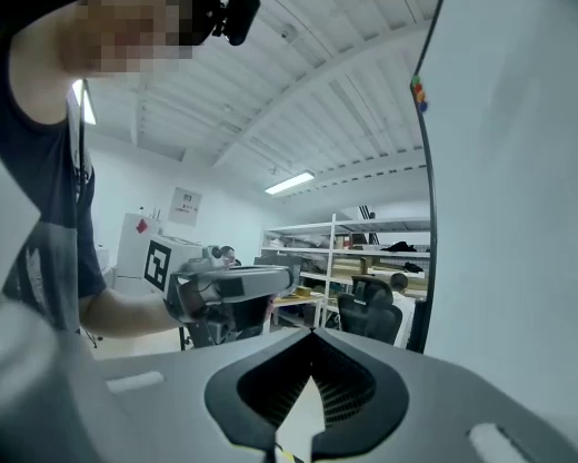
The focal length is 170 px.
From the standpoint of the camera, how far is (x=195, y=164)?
9.277 feet

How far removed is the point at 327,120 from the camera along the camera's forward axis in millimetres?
1829

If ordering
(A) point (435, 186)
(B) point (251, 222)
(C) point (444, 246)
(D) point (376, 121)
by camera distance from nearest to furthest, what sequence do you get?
(C) point (444, 246) < (A) point (435, 186) < (D) point (376, 121) < (B) point (251, 222)

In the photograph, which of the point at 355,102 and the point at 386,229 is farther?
the point at 386,229

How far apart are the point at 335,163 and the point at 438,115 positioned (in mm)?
2622

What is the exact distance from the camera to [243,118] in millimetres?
2013

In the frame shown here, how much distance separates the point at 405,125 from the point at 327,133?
97.0 cm

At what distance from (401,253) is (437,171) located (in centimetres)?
173.0

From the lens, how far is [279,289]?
173mm

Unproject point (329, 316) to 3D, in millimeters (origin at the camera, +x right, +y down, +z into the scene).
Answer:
(584, 1269, 2265)

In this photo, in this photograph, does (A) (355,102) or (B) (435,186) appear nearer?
(B) (435,186)

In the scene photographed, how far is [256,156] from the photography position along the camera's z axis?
2745 mm

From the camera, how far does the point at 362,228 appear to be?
2.379m

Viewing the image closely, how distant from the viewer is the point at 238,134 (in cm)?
224.3

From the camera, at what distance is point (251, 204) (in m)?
3.625

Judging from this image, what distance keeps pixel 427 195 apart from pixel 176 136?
418.3cm

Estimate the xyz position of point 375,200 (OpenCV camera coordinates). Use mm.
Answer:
(1529, -576, 2769)

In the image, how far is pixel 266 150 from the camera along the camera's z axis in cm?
262.2

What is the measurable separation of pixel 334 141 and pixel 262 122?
3.258 ft

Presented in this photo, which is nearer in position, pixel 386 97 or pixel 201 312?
pixel 201 312

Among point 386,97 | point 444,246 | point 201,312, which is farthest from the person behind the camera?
point 386,97

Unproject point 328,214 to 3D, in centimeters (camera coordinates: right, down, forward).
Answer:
(90.3, -40.8, 381.0)

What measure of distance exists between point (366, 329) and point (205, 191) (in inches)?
124.21
